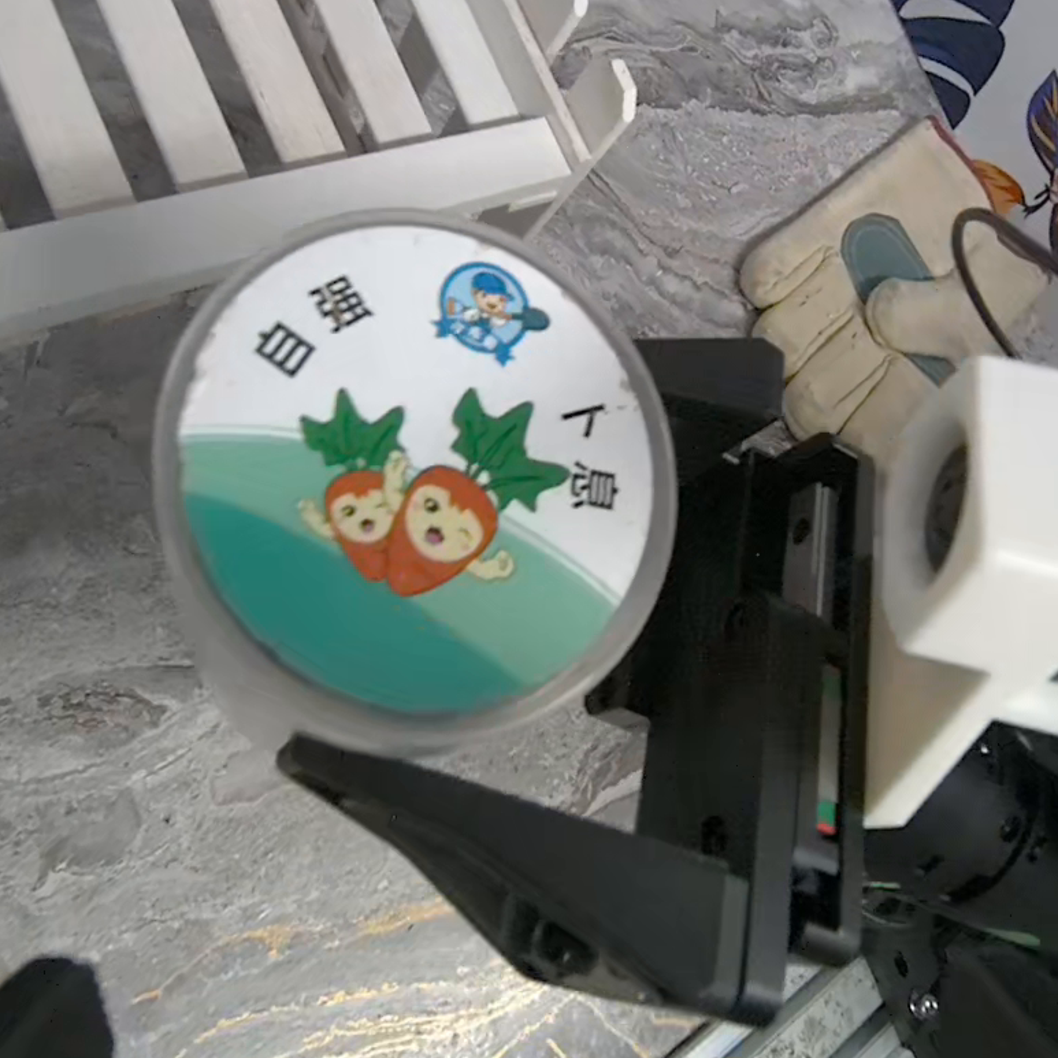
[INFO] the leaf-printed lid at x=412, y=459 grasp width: 8.3 centimeters
